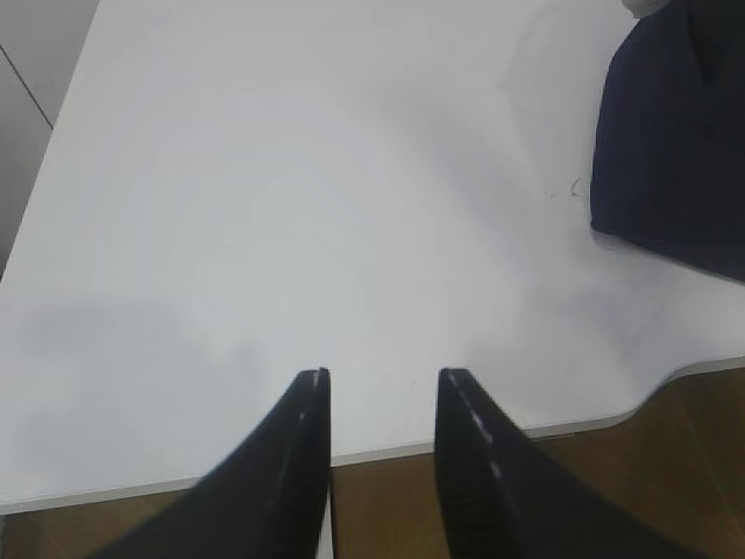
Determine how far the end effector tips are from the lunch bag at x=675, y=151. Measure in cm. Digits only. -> 32.4
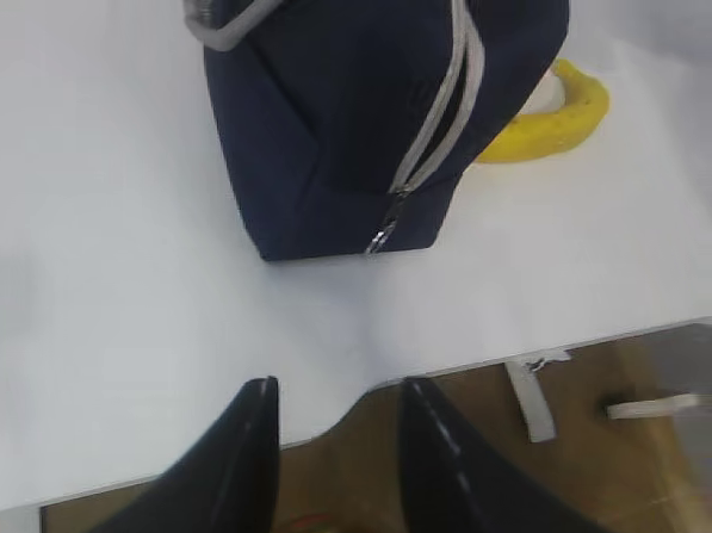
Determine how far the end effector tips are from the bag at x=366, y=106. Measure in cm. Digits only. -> 20.8
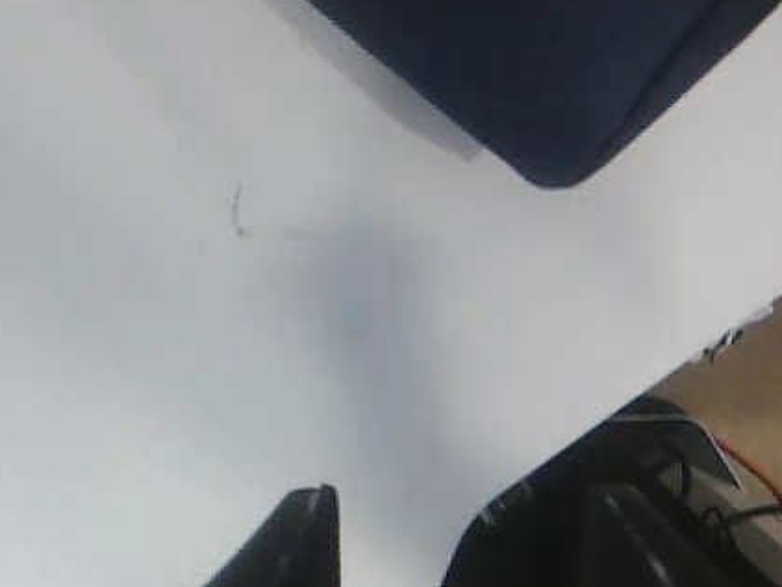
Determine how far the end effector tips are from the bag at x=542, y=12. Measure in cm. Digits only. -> 18.1
